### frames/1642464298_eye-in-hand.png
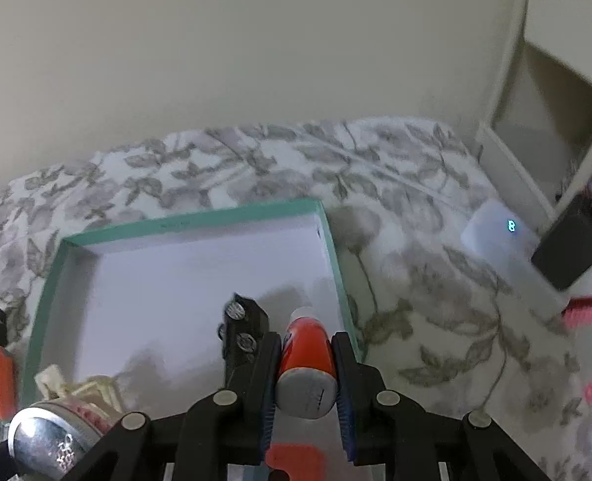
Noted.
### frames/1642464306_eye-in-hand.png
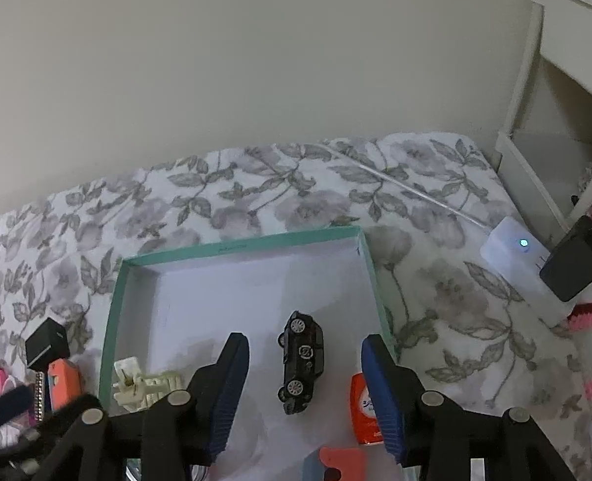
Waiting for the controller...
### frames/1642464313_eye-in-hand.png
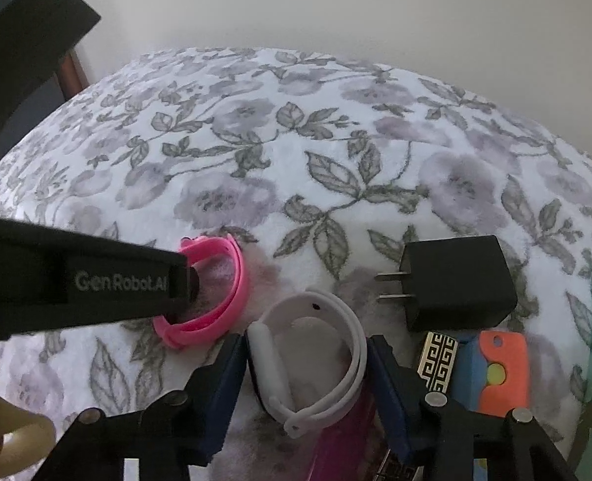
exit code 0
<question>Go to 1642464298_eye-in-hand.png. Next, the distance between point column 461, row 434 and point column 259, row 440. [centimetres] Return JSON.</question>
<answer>{"estimate_cm": 5.5}</answer>
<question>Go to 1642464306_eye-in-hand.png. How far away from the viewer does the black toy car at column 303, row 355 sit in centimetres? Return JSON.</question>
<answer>{"estimate_cm": 19.3}</answer>
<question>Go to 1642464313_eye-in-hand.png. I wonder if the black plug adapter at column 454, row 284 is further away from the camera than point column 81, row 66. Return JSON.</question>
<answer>{"estimate": false}</answer>
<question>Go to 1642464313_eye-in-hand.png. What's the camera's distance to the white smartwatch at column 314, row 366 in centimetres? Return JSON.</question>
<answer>{"estimate_cm": 13.2}</answer>
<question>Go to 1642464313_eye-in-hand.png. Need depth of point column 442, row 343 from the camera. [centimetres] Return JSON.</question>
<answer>{"estimate_cm": 11.3}</answer>
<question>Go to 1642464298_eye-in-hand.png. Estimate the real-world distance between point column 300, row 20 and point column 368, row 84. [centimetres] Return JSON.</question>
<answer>{"estimate_cm": 12.0}</answer>
